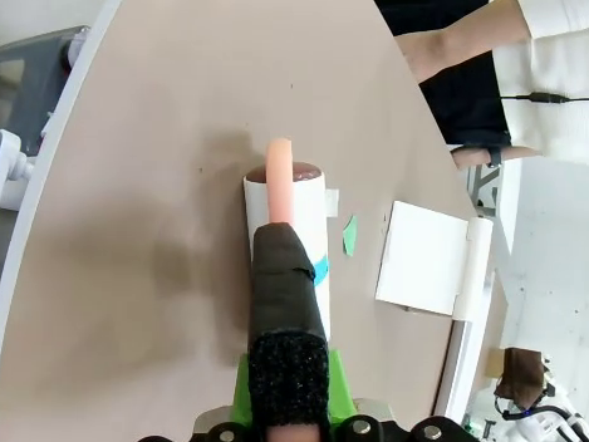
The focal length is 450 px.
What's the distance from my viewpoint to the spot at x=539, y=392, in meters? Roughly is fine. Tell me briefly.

Somewhere near 1.04 meters.

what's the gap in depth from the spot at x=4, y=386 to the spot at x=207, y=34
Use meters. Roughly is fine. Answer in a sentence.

The spot at x=207, y=34 sits 0.08 meters further back.

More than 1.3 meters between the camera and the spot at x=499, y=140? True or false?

False

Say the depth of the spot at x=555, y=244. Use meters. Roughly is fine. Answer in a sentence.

The spot at x=555, y=244 sits about 3.87 meters away.

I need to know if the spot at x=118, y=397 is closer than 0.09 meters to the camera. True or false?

False

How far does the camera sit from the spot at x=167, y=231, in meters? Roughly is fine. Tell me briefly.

Looks like 0.21 meters.

